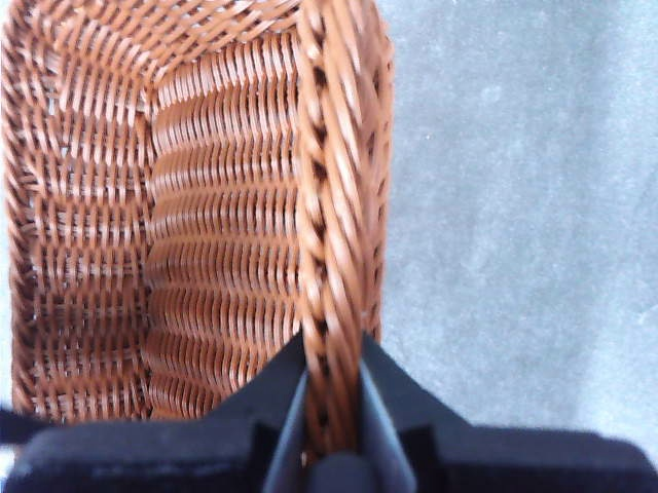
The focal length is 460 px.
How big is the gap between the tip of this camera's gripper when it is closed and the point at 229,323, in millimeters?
63

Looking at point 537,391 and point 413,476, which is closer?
point 413,476

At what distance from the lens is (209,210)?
19.3cm

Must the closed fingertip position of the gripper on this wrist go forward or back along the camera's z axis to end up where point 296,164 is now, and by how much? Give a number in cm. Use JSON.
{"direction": "forward", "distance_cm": 2.9}

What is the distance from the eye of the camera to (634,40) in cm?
23.5

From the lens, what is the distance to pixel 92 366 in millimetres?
207

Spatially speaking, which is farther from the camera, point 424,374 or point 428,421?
point 424,374

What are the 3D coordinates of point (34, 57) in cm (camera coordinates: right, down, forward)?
(-12.9, -8.0, 19.8)

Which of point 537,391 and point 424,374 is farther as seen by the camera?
point 424,374

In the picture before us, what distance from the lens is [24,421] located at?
7.36 inches

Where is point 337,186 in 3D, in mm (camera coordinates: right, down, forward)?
(0, -12, 95)

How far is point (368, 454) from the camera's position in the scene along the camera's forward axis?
0.101 m

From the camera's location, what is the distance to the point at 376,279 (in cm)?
12.6

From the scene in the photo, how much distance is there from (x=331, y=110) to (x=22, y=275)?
16.7cm

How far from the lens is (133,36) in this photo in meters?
0.203

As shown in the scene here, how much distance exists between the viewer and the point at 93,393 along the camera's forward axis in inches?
7.99

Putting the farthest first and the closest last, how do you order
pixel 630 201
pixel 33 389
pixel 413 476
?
1. pixel 630 201
2. pixel 33 389
3. pixel 413 476

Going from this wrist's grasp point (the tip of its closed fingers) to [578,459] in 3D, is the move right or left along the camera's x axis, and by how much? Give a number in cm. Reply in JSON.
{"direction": "right", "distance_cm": 2.9}

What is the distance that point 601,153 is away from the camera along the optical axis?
233 mm

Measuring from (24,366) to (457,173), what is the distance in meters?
0.226

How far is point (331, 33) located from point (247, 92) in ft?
0.315

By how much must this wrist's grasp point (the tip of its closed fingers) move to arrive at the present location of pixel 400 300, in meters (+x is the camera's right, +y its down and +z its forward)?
(0.036, 0.005, 0.128)

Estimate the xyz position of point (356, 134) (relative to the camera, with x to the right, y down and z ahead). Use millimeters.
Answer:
(4, -23, 96)

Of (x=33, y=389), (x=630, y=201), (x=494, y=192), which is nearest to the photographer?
(x=33, y=389)

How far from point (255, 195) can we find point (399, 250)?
0.376ft

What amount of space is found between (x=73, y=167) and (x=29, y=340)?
0.077 metres

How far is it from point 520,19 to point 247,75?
0.556ft
